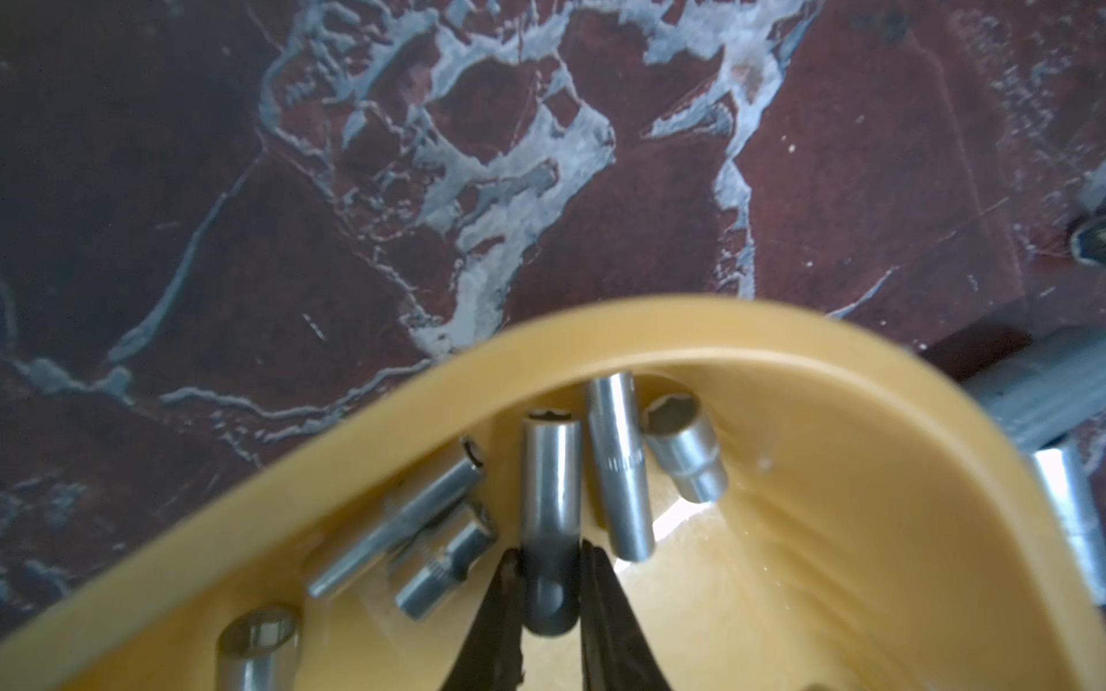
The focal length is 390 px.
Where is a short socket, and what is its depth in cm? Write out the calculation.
Position in the image: (681, 440)
Opposite edges: (658, 464), (715, 435)
Span in the image = √((715 − 658)² + (464 − 435)²) = 64 px
True span ≈ 1.5 cm
Distance = focal length × true span ÷ span in the image = 390 × 1.5 ÷ 64 = 9.1 cm
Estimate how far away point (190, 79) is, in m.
0.089
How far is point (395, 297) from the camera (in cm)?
9.7
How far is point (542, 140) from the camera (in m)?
0.097
